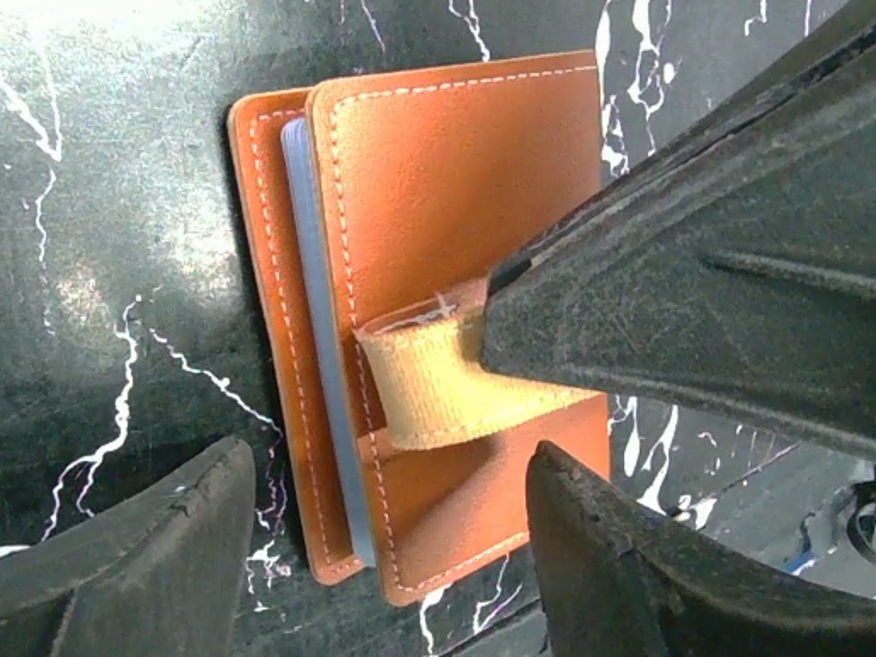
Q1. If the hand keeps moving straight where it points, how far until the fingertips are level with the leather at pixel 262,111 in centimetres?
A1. 3.5 centimeters

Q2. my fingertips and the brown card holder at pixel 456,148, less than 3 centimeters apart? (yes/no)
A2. no

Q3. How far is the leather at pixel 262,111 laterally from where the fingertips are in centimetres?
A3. left by 2.1 centimeters

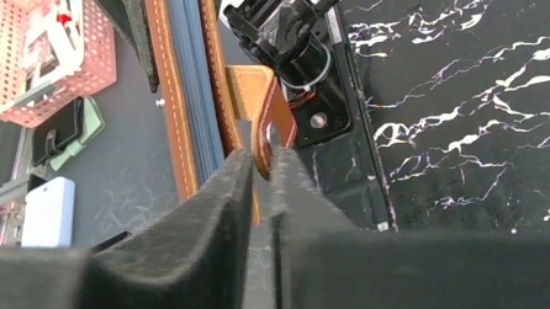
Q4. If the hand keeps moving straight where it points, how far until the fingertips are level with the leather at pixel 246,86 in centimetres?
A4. 4.1 centimeters

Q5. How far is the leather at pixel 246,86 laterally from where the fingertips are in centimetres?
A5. left by 0.6 centimeters

